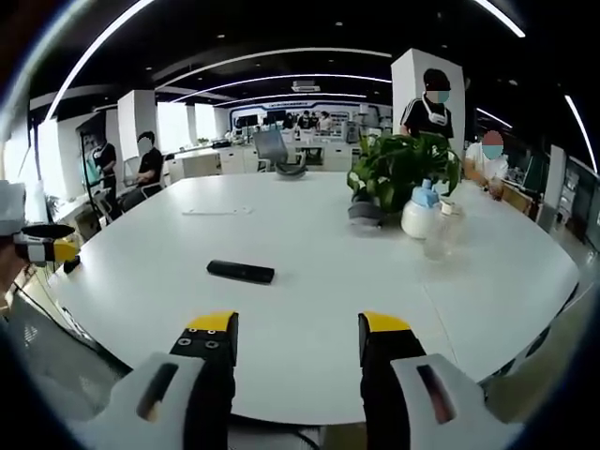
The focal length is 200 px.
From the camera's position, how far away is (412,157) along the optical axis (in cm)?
44.7

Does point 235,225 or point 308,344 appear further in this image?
point 235,225

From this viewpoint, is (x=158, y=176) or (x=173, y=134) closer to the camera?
(x=158, y=176)

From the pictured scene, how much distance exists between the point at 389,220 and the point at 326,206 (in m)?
0.223

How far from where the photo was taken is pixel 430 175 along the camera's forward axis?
0.462 metres

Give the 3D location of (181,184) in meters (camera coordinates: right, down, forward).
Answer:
(-0.773, -0.263, 1.129)

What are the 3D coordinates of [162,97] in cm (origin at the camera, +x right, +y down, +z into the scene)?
(-366.0, -341.1, 356.7)

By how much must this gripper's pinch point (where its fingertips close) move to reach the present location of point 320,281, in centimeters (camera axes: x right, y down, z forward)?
(3.2, 5.7, 23.9)

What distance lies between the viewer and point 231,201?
2.547 ft

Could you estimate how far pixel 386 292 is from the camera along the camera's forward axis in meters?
0.326

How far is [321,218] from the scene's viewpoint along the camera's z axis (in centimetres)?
60.1

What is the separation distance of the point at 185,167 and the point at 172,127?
107.86 inches

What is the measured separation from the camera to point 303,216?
0.626 meters

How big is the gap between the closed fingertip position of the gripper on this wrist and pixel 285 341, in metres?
0.176

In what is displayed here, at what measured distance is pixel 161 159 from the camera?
1.953m

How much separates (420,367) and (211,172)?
11.558 ft

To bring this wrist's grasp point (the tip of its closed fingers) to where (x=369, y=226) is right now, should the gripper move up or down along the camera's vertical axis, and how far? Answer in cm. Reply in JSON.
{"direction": "up", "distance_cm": 4.7}

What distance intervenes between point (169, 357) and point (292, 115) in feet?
19.263

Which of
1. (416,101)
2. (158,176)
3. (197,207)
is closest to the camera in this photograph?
(197,207)

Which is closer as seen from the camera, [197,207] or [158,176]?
[197,207]

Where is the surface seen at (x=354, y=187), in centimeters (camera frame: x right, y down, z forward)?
(19.3, -12.4, 63.9)

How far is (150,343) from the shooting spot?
0.707ft

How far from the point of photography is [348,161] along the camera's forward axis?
2.571 meters

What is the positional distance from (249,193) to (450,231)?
75.6cm

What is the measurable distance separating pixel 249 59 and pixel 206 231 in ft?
14.155

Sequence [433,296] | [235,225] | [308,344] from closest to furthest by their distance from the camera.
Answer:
[308,344] < [433,296] < [235,225]

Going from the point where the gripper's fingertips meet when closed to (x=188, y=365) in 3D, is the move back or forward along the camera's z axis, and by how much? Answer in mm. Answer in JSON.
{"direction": "back", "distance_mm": 74}
